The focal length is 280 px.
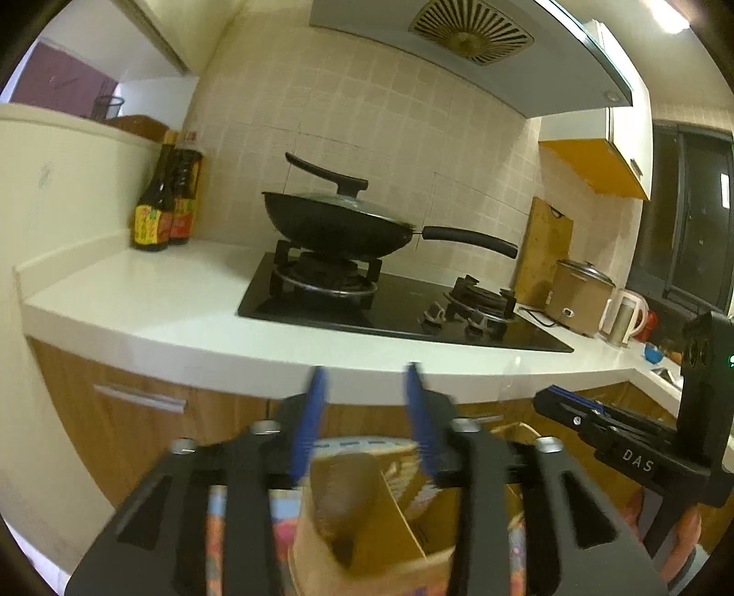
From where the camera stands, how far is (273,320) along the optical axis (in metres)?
0.352

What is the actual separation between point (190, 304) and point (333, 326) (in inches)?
7.90

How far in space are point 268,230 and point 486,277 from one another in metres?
0.810

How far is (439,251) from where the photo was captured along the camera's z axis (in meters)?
0.946

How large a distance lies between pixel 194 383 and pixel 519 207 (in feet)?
3.830

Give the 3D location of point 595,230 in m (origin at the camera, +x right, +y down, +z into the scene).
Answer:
(1.191, -0.384, 1.067)

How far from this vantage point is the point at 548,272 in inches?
41.72

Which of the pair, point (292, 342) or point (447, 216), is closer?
point (292, 342)

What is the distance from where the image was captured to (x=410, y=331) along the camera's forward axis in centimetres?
42.1

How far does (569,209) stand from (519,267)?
0.450 metres

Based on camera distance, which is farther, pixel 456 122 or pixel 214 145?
pixel 456 122

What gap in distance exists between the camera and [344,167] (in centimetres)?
77.3

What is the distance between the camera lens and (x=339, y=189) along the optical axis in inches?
21.13

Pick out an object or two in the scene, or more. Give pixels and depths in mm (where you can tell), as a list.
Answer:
- white countertop [152, 298]: 303 mm
- rice cooker [581, 298]: 797 mm
- cutting board [544, 252]: 1028 mm
- yellow utensil basket [390, 541]
- lidded wok [335, 225]: 444 mm

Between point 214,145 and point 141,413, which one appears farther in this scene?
point 214,145

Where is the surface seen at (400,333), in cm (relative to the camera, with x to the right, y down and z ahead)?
(5.0, 4.2, 40.9)

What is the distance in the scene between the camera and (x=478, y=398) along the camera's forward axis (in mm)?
372

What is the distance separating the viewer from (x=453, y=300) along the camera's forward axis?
69.4 centimetres
